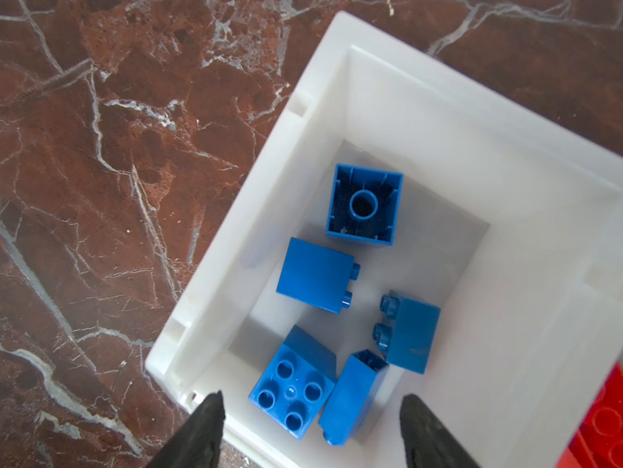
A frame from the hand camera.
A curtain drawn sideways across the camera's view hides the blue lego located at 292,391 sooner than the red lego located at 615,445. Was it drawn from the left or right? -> Left
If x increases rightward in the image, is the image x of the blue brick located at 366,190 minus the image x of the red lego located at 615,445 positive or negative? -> Negative
